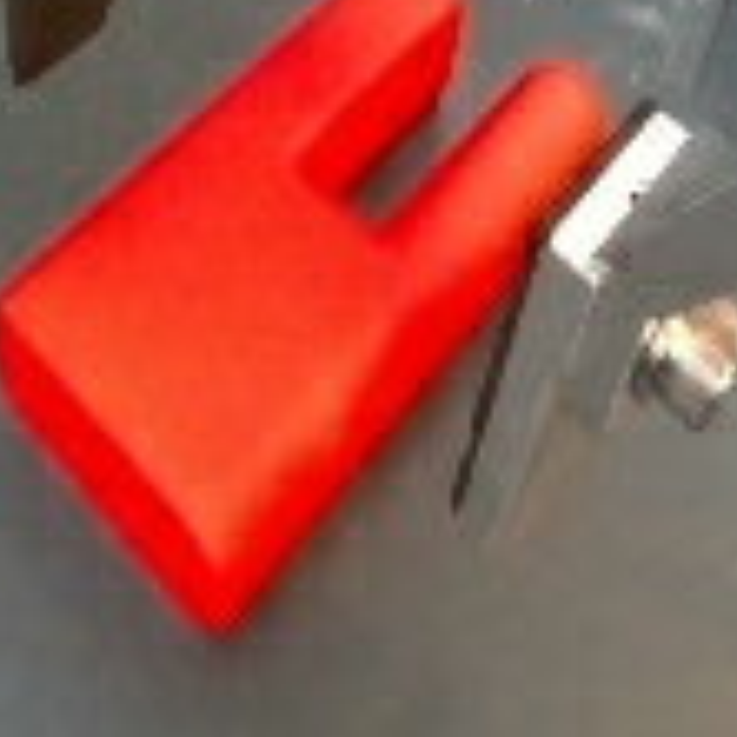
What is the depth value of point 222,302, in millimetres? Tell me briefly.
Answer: The z-distance from the camera to point 222,302 is 158 millimetres.
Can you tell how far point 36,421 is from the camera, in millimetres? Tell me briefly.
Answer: Measured from the camera, point 36,421 is 157 millimetres away.
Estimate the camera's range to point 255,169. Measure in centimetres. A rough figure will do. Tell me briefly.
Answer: Point 255,169 appears at a camera distance of 17 centimetres.
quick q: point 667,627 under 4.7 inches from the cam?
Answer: no
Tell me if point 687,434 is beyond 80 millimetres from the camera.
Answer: yes
